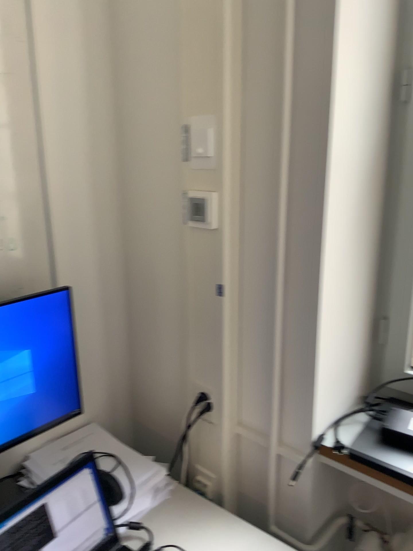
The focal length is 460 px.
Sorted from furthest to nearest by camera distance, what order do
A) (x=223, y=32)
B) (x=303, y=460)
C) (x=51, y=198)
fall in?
(x=51, y=198)
(x=303, y=460)
(x=223, y=32)

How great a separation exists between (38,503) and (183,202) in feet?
2.46

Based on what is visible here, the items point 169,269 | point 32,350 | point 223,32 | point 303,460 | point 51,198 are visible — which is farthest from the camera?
point 169,269

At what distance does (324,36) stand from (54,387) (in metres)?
0.95

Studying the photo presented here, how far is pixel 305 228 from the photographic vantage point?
0.98 m

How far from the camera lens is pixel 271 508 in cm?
120

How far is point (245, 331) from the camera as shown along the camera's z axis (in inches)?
44.5

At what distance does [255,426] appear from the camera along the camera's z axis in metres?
1.18

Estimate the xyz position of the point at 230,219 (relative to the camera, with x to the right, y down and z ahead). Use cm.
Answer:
(6, -11, 104)

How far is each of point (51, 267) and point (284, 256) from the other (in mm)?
607

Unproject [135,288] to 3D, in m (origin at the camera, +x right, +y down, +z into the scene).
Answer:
(-0.22, 0.06, 1.41)

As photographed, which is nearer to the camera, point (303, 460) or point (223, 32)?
point (223, 32)

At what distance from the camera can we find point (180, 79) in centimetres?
111

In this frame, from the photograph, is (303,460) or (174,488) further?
(174,488)

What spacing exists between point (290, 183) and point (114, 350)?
2.60 ft

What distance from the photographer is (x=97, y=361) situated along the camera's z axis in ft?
4.58

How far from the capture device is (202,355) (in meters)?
1.17

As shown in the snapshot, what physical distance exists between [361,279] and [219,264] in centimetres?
36

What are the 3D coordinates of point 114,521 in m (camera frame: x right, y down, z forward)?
(-0.21, 0.57, 1.04)

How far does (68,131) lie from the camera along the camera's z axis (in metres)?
1.19

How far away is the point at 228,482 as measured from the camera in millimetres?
1220

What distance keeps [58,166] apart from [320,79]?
26.8 inches

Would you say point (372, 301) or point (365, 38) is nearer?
point (365, 38)
